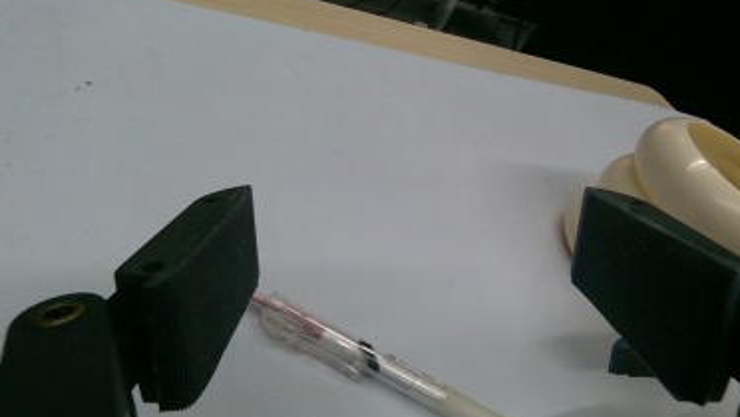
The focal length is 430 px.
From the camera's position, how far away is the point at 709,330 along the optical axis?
0.230 ft

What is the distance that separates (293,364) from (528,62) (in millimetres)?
482

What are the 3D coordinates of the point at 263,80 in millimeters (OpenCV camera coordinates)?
(-69, -84, 283)

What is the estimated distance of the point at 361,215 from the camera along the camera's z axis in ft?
0.788

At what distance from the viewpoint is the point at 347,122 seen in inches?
11.37

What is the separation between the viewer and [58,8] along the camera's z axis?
255mm

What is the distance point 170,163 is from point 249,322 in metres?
0.092

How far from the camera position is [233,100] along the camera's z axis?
10.26 inches

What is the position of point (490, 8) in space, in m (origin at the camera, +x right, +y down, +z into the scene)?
(0.629, -1.044, 2.212)

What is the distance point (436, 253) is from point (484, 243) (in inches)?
1.52

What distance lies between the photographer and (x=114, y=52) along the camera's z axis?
0.819 feet

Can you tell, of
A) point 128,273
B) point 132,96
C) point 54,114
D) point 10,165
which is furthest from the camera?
point 132,96

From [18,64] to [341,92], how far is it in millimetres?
178

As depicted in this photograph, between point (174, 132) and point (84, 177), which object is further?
point (174, 132)

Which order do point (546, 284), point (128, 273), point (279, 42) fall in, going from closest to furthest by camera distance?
point (128, 273) → point (546, 284) → point (279, 42)

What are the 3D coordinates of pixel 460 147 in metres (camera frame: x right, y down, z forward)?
(0.068, -0.045, 0.320)

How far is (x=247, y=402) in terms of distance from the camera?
0.526 ft

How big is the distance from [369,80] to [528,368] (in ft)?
0.750

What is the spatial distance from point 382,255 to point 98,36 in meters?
0.207

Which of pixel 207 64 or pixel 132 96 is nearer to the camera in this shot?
pixel 132 96

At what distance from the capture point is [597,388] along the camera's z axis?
0.225 m

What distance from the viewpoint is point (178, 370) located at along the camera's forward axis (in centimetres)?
7.1

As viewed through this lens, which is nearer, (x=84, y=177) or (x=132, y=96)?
(x=84, y=177)
